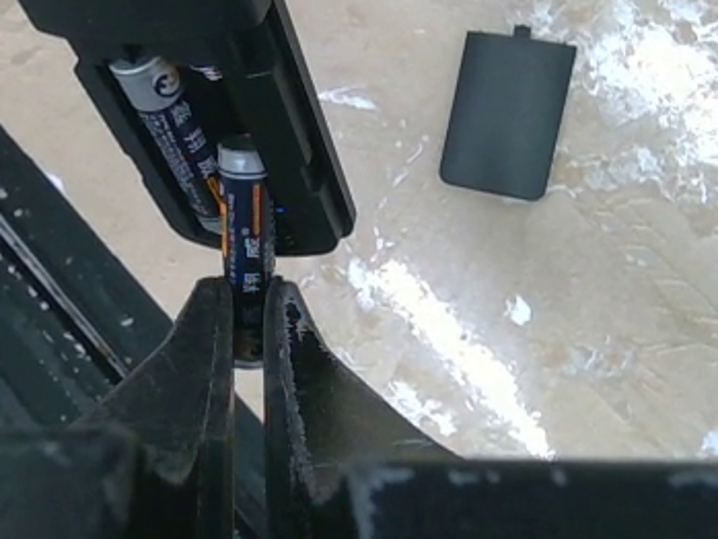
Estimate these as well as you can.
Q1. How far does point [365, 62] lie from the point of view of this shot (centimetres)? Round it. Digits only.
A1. 31

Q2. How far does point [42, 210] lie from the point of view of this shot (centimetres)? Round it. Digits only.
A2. 35

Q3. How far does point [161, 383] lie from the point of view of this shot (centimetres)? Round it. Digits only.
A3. 9

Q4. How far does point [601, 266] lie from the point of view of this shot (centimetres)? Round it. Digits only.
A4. 30

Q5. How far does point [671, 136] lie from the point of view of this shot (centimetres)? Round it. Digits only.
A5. 28

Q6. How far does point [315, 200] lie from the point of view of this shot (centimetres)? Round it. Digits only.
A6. 14

